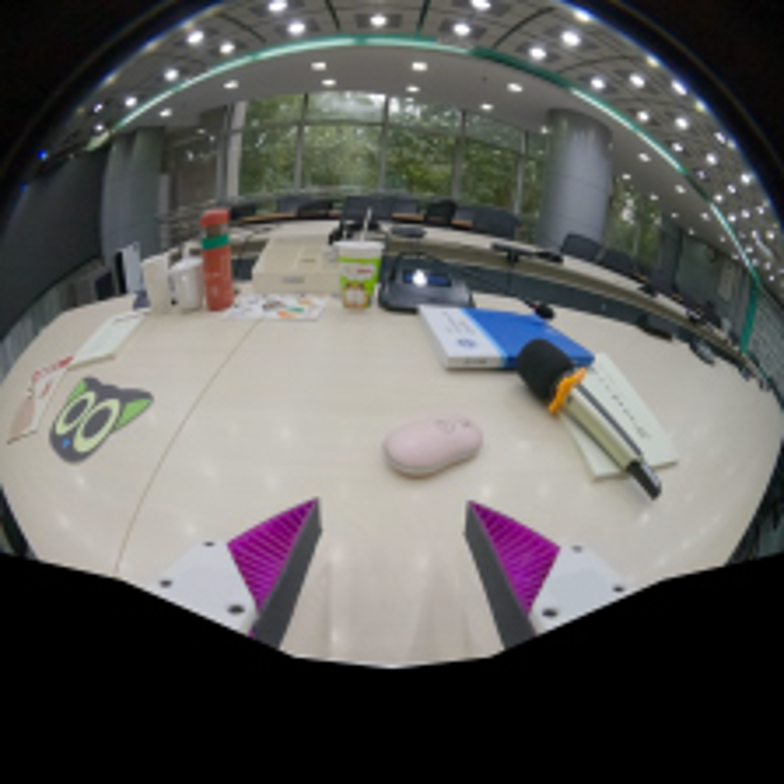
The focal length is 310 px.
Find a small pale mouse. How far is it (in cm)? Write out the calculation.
Location: (432, 446)
Opposite edges: (426, 421), (442, 467)
Apparent size = sqrt((442 - 426)^2 + (467 - 421)^2) = 49 px
Real size ≈ 4.6 cm
Depth = focal length * real size / apparent size = 310 * 4.6 / 49 = 29.1 cm
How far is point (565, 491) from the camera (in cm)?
26.9
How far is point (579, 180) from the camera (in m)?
2.542
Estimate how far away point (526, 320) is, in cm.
57.8
